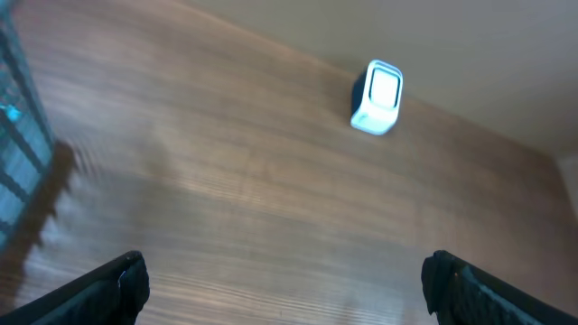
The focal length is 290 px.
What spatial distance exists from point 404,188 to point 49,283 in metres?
0.603

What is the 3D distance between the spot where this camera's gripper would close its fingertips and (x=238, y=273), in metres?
0.368

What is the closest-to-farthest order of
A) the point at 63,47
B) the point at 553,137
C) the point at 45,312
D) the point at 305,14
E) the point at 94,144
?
the point at 45,312 < the point at 94,144 < the point at 63,47 < the point at 305,14 < the point at 553,137

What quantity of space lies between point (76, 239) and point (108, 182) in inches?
3.28

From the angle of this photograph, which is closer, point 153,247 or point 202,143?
point 153,247

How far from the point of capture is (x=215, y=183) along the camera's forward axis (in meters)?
0.473

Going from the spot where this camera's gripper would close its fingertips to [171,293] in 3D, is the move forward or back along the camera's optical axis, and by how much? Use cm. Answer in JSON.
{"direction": "forward", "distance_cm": 29.5}

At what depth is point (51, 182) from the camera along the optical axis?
15.28 inches

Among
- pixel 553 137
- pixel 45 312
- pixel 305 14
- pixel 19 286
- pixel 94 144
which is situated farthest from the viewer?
pixel 553 137

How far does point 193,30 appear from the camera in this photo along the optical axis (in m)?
0.577

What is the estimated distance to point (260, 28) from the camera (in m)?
0.632

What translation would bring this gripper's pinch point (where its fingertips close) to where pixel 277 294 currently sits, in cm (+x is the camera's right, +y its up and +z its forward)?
(-1.7, -16.5, 34.5)

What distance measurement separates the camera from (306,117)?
1.958 ft

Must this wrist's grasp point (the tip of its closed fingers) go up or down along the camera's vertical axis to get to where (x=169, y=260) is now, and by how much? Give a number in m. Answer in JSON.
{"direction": "down", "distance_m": 0.102}

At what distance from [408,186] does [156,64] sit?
0.552 metres

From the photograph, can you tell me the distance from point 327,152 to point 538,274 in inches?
22.85

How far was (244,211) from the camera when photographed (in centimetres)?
47.2

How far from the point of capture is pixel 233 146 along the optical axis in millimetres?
511

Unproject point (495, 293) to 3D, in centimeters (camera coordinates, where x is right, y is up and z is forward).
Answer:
(4.8, -3.0, 6.7)

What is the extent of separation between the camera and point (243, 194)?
48.2 centimetres

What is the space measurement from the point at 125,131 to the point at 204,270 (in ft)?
0.804

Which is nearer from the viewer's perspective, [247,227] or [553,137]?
[247,227]

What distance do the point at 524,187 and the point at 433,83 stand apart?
394mm

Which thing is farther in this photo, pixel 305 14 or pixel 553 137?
pixel 553 137

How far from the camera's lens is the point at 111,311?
0.263ft

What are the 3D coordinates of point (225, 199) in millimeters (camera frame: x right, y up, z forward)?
(-102, -59, 468)

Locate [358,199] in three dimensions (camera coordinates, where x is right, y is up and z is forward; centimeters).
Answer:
(13.4, -6.9, 56.6)
